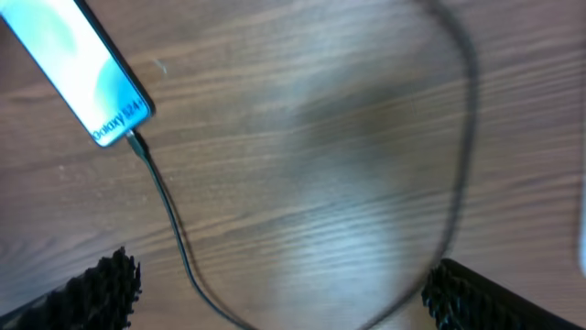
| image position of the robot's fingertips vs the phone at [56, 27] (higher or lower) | lower |
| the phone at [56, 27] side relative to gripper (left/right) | left |
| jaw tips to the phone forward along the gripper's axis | 20.4 centimeters |
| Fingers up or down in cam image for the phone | up |
